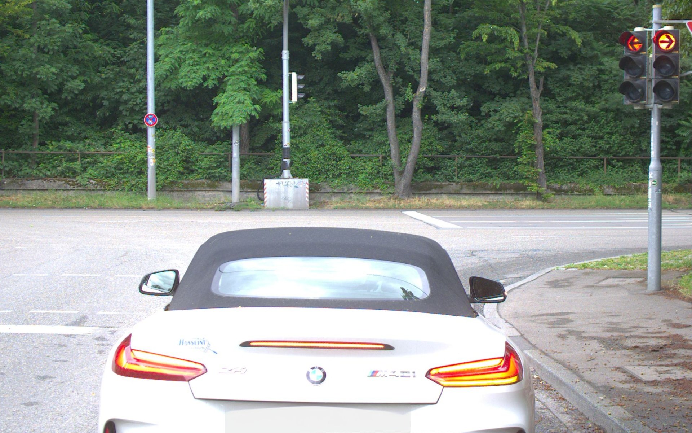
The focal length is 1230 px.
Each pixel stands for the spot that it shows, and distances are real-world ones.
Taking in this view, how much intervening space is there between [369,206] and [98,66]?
448 inches

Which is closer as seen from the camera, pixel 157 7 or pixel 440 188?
pixel 440 188

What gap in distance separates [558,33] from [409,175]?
21.5 feet

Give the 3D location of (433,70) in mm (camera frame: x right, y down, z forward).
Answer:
(2855, -4485, 39320)

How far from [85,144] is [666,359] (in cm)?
3283

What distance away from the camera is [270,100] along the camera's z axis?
135 ft

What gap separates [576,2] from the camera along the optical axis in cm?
4132

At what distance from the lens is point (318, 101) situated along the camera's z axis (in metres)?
44.3

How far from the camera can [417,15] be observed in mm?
40342

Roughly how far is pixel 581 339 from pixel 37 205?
29660 mm

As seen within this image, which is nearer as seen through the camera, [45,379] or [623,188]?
[45,379]

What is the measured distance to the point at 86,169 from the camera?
40.9 meters

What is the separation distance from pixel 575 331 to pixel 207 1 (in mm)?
29170

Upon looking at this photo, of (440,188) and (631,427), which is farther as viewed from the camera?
(440,188)

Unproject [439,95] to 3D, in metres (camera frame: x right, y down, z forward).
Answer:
(3.42, -4.12, 44.01)

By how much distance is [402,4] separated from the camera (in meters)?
41.1

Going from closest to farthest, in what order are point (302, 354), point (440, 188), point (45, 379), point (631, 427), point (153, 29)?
1. point (302, 354)
2. point (631, 427)
3. point (45, 379)
4. point (440, 188)
5. point (153, 29)

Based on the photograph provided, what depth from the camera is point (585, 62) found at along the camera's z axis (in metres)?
47.1

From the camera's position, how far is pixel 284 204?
39157 millimetres

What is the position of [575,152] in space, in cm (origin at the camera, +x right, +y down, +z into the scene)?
(771, -196, 4118)

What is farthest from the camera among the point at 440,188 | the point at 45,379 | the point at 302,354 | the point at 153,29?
the point at 153,29

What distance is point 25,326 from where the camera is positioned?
12.3m

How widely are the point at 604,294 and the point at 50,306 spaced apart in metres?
6.72
